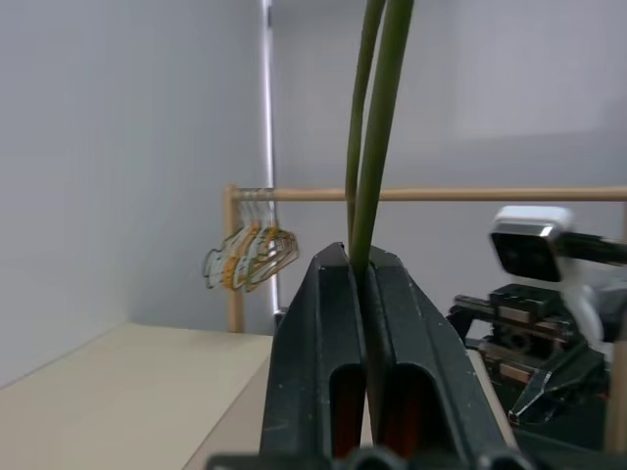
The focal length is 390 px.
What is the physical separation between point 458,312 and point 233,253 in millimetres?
547

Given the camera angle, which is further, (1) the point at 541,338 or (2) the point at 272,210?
(2) the point at 272,210

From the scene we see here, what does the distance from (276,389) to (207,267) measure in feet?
2.29

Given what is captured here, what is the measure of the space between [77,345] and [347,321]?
2.665ft

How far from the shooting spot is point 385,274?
74 millimetres

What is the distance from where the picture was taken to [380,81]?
61 mm

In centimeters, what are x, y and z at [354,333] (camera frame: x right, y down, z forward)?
(0.7, 1.6, 6.4)

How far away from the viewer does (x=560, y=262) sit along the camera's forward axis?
24.0 centimetres

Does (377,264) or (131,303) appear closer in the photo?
(377,264)

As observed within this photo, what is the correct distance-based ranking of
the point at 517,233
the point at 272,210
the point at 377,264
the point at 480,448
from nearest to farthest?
the point at 480,448, the point at 377,264, the point at 517,233, the point at 272,210

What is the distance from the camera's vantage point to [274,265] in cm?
80.9

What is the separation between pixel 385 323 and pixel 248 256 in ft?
2.27

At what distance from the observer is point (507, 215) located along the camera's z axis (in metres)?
0.26

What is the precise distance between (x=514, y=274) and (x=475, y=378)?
0.23m

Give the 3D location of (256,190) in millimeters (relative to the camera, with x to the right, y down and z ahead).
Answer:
(-117, -93, 813)

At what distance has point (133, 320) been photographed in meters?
0.84

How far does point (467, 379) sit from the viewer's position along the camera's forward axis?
61mm

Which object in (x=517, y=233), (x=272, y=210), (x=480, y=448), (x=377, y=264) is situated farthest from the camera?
(x=272, y=210)

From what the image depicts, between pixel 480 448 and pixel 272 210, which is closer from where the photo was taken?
pixel 480 448

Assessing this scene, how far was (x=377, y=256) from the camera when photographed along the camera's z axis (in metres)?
0.08

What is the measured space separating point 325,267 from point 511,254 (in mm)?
222

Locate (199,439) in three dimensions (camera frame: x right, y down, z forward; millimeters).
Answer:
(-139, 254, 473)

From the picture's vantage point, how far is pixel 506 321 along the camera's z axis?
0.26 metres
